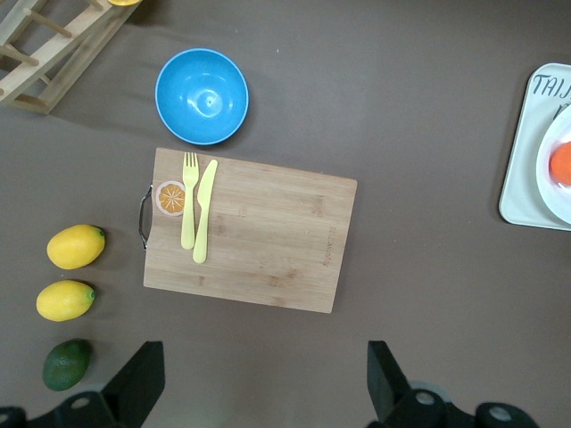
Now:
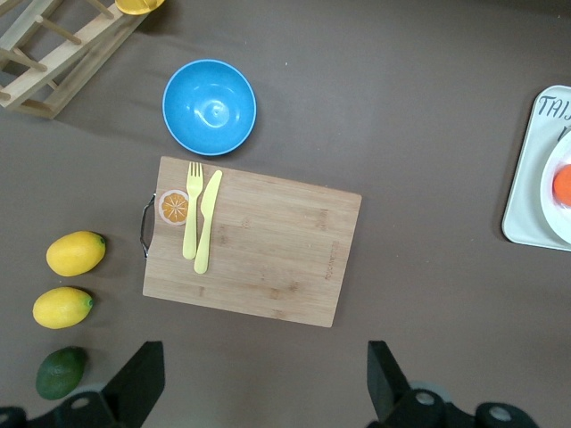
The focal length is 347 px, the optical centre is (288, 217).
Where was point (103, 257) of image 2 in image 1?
[102, 249]
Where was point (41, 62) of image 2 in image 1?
[33, 56]
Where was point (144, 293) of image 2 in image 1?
[145, 284]
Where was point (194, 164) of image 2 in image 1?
[189, 154]
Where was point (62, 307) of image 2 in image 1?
[64, 299]
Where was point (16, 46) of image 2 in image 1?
[8, 42]
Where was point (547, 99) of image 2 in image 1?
[541, 77]
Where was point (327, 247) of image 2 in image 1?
[325, 233]
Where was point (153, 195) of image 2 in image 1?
[150, 187]
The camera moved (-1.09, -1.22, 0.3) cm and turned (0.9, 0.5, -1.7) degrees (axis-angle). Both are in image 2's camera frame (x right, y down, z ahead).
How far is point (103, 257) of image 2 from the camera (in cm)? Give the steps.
In image 1: (102, 249)
Lens distortion: small
Without the rotation = (102, 249) rotated by (-0.9, -0.5, 1.7) degrees = (97, 249)
Parallax in y = 249 - 257 = -8 px, too small to triangulate
Depth by eye ~ 58.5 cm
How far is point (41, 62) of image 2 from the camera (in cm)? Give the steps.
In image 1: (33, 56)
Lens distortion: small
Without the rotation = (33, 56) rotated by (-0.9, -0.5, 1.7) degrees = (35, 54)
Parallax in y = 54 - 62 = -8 px, too small to triangulate
Depth by eye ~ 46.0 cm
